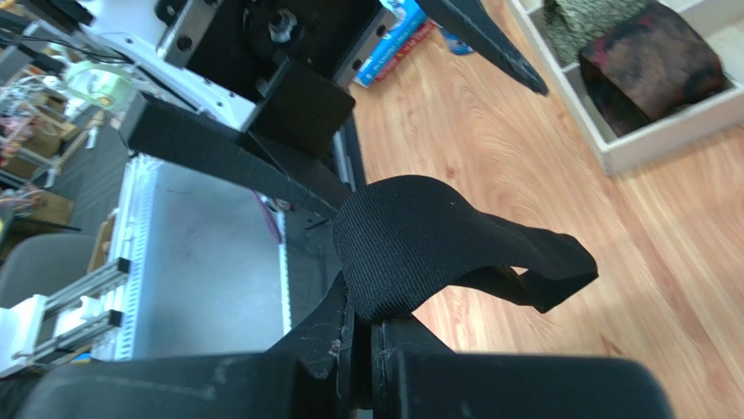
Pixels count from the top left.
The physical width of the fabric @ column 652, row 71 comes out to 4 in.
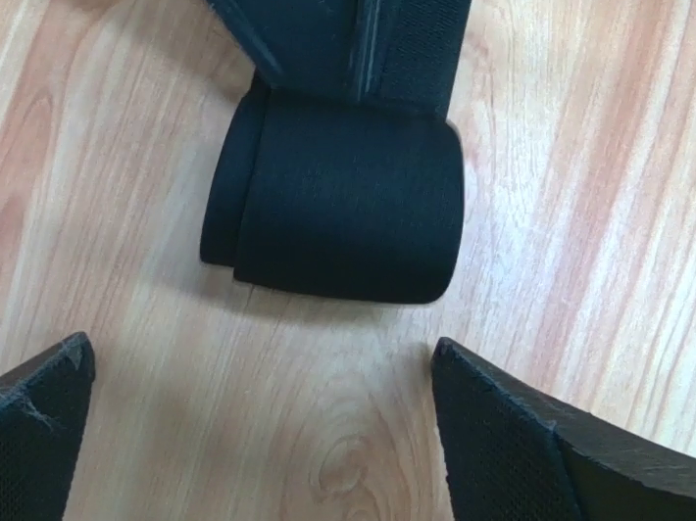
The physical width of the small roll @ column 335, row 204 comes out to 2 in.
